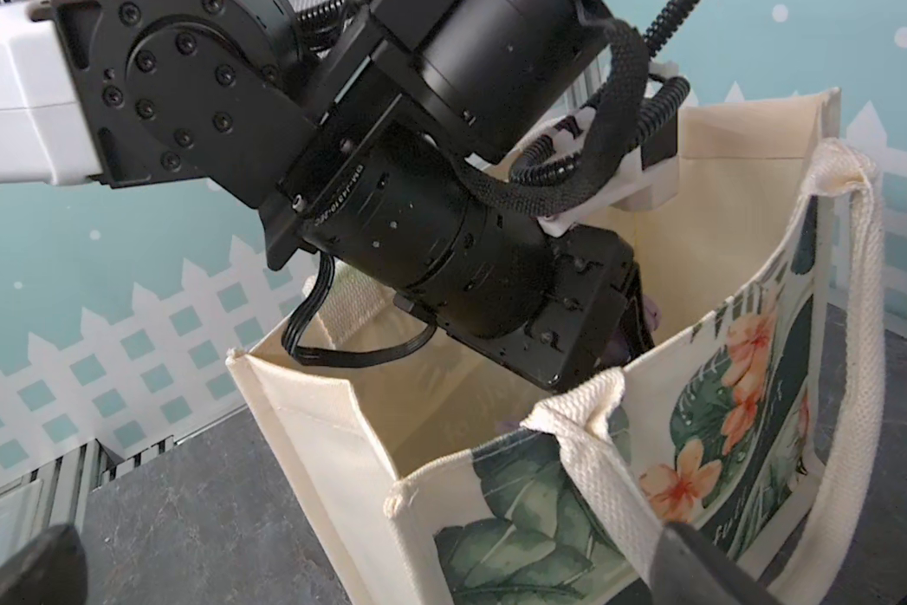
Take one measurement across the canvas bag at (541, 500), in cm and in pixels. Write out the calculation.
Real size ≈ 28.6 cm
Opposite edges: (353, 602), (880, 317)
Size in the image = √((880 − 353)² + (602 − 317)²) = 599 px
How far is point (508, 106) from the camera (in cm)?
17.6
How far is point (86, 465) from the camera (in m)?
0.67
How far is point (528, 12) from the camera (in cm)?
16.7
